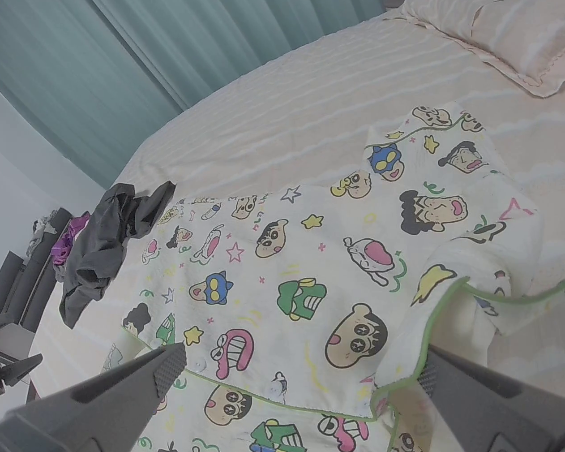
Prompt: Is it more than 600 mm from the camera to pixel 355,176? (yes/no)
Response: No

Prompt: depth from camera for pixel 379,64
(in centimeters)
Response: 41.0 cm

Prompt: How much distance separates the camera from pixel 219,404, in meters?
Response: 0.174 m

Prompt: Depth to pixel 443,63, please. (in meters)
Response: 0.308 m

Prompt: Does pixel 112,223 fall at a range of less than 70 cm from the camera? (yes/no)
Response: Yes

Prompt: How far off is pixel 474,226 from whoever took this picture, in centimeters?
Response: 15.0 cm

